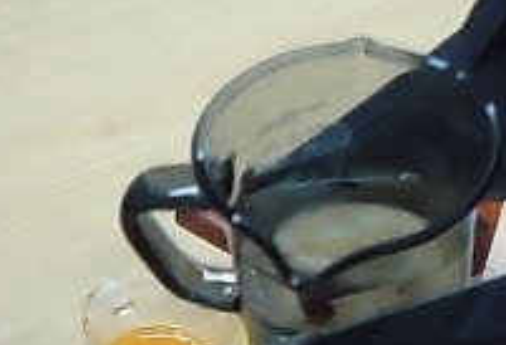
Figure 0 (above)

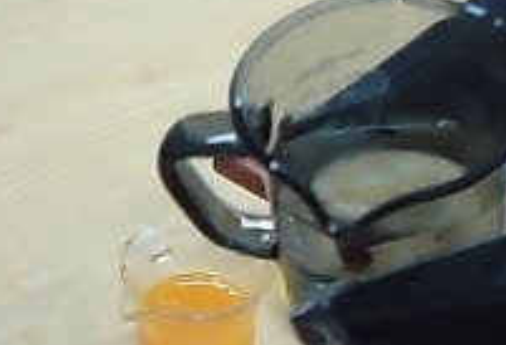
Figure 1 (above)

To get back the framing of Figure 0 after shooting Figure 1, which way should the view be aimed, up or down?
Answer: up
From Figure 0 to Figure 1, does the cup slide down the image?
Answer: no
